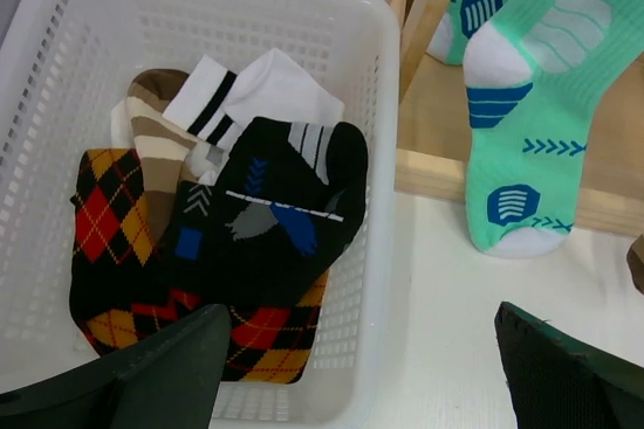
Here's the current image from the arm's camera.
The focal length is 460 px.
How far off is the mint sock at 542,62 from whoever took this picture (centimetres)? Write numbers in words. thirty-one centimetres
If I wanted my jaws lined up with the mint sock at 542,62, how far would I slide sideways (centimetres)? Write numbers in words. twelve centimetres to the right
